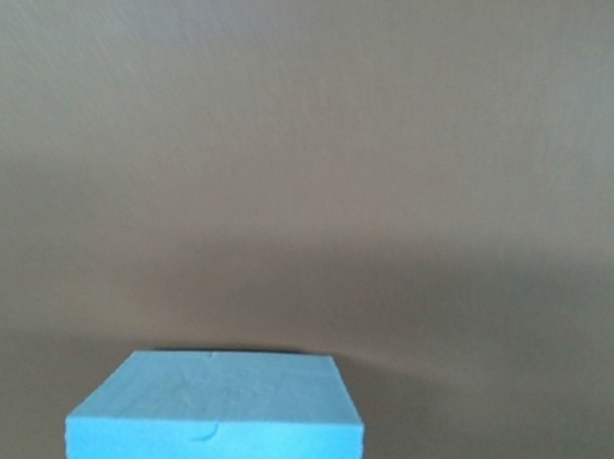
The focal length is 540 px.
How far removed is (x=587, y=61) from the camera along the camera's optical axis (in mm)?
166

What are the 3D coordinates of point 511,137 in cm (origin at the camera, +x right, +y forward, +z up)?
(6.1, 16.8, 2.8)

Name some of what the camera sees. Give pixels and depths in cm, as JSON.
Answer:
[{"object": "blue block", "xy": [214, 450], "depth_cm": 10.6}]

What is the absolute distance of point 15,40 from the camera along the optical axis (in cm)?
15.7

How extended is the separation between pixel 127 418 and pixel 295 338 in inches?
3.00

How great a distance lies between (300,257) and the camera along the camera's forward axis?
0.557 ft

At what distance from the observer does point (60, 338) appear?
0.557 ft

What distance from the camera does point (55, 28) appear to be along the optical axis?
0.157 m

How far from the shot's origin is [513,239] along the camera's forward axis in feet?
0.565

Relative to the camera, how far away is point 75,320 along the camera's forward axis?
169mm

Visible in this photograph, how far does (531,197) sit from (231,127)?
0.312 feet

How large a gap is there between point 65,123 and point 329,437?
12.1cm

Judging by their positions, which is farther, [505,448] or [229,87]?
[505,448]

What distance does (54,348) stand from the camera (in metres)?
0.170

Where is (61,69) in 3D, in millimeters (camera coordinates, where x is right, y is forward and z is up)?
(-74, 159, 48)

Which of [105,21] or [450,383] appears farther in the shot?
[450,383]
